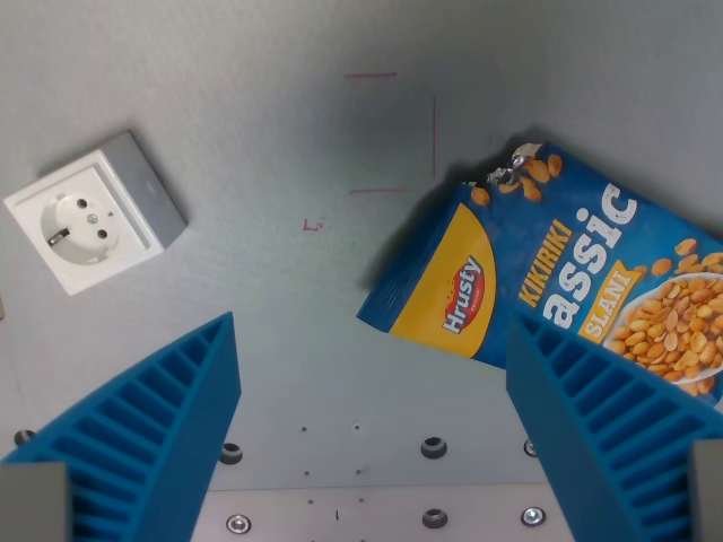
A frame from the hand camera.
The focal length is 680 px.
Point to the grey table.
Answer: (284, 294)
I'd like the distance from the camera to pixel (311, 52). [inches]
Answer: 14.7
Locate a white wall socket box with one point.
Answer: (96, 211)
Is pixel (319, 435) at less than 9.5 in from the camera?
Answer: No
